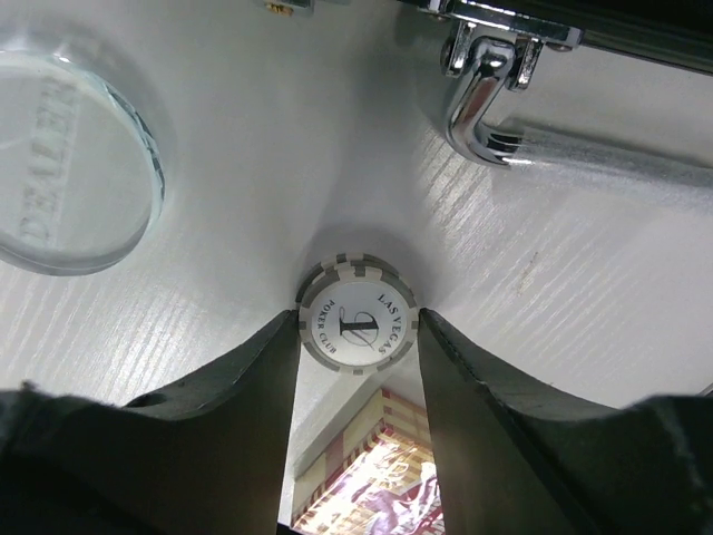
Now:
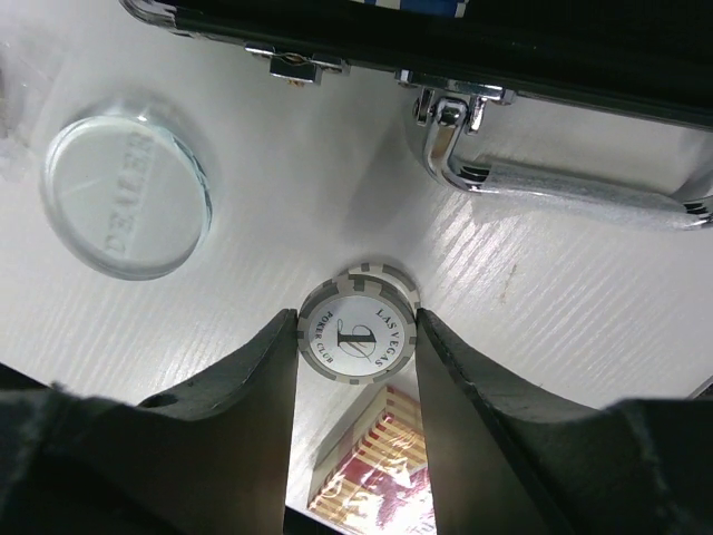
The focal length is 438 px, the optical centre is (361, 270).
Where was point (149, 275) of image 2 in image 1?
[84, 268]
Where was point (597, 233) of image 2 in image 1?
[633, 215]
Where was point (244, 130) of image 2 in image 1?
[204, 79]
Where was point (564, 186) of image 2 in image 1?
[607, 159]
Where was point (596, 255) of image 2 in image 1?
[628, 240]
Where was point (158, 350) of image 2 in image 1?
[103, 356]
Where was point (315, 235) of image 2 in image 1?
[299, 217]
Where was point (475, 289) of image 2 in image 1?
[488, 279]
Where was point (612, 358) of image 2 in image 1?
[631, 352]
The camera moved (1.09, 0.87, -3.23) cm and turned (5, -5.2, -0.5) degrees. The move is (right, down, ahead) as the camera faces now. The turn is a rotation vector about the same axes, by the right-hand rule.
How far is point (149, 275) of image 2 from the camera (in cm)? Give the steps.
In image 1: (84, 268)
Lens distortion: small
Without the rotation = (84, 268) rotated by (-5, 5.2, 0.5) degrees = (136, 303)
Parallax in y = 303 − 275 = 28 px
Pixels from centre = 303 − 270 = 33 px
Depth = (focal length × move down − pixels from centre × move ahead) ÷ parallax = (438 × 0.87 − 33 × (-3.23)) ÷ 28 = (381.06 − (-106.59)) ÷ 28 = 487.65 ÷ 28 = 17.4 cm
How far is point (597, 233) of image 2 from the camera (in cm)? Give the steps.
In image 1: (633, 215)
Lens distortion: small
Without the rotation = (633, 215) rotated by (-5, 5.2, 0.5) degrees = (690, 254)
Parallax in x = 690 − 597 = 93 px
Pixels from centre = 690 − 361 = 329 px
Depth = (focal length × move right − pixels from centre × move ahead) ÷ parallax = (438 × 1.09 − 329 × (-3.23)) ÷ 93 = (477.42 − (-1062.67)) ÷ 93 = 1540.09 ÷ 93 = 16.6 cm
